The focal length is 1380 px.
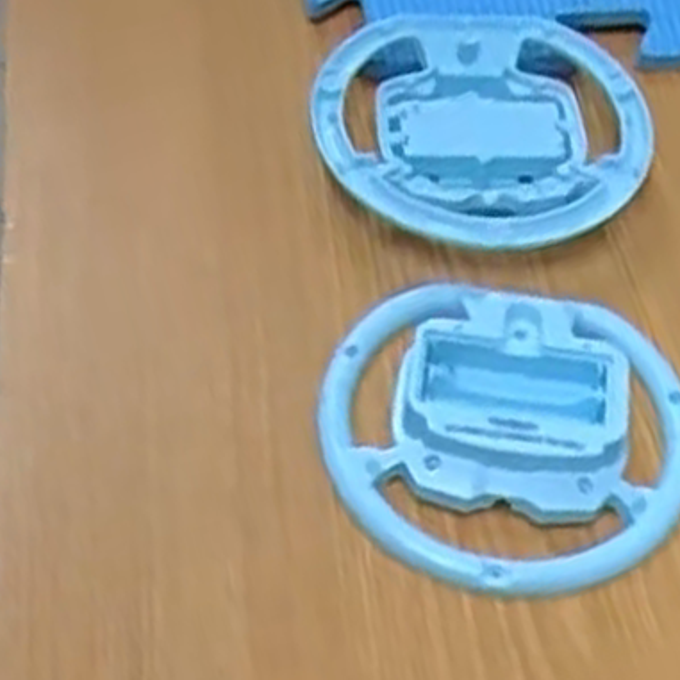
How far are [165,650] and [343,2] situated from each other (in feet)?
0.847

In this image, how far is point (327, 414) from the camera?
0.385m

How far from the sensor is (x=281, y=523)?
371mm

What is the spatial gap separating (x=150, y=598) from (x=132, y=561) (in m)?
0.014

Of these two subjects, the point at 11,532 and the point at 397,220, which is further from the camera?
the point at 397,220

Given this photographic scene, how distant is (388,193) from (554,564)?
0.131 m

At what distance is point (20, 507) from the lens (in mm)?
380

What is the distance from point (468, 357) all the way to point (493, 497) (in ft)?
0.140

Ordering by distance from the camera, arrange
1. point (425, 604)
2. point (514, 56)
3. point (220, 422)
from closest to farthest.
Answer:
point (425, 604) → point (220, 422) → point (514, 56)

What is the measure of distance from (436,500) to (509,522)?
0.067 ft

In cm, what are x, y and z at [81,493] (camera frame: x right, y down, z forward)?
(-7.2, 4.3, 38.3)

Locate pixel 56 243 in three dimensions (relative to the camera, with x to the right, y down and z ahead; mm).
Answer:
(-91, -31, 442)

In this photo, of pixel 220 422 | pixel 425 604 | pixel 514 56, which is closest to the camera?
pixel 425 604

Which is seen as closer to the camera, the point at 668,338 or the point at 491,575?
the point at 491,575

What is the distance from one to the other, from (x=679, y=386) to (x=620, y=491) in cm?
4.5

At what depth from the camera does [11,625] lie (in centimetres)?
35.4

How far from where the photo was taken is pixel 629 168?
0.433m

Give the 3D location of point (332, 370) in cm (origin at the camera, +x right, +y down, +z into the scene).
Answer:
(-0.2, 0.9, 39.6)

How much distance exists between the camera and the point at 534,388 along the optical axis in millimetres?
384

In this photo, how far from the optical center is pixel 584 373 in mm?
385

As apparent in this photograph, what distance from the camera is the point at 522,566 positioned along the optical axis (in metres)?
0.361

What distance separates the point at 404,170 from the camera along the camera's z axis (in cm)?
43.9

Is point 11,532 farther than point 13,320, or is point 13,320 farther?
point 13,320
